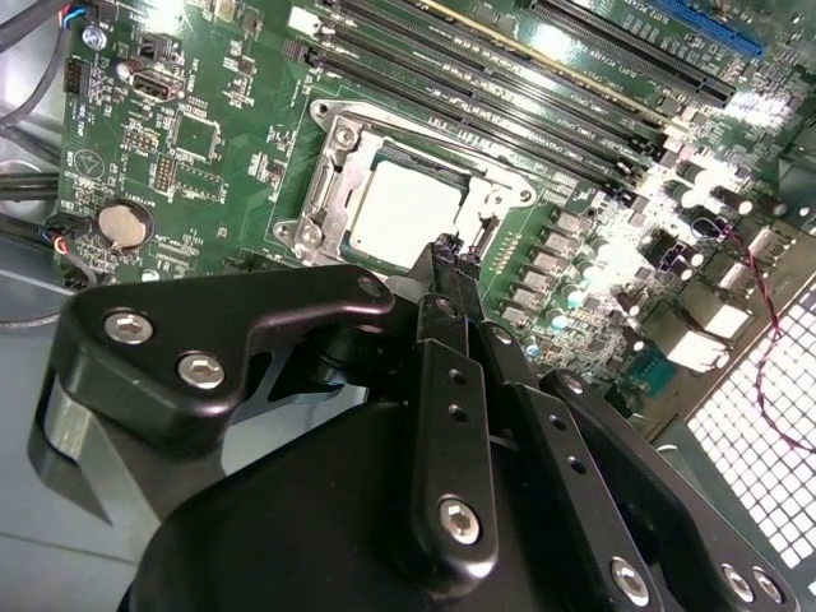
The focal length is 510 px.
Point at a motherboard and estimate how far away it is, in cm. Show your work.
Position in the image: (590, 140)
Edges: (60, 197), (779, 197)
Apparent size = 779 - 60 = 719 px
True size ~ 31.9 cm
Depth = focal length * true size / apparent size = 510 * 31.9 / 719 = 22.6 cm
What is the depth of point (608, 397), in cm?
27.9
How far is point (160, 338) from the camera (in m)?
0.073
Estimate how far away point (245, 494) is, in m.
0.064
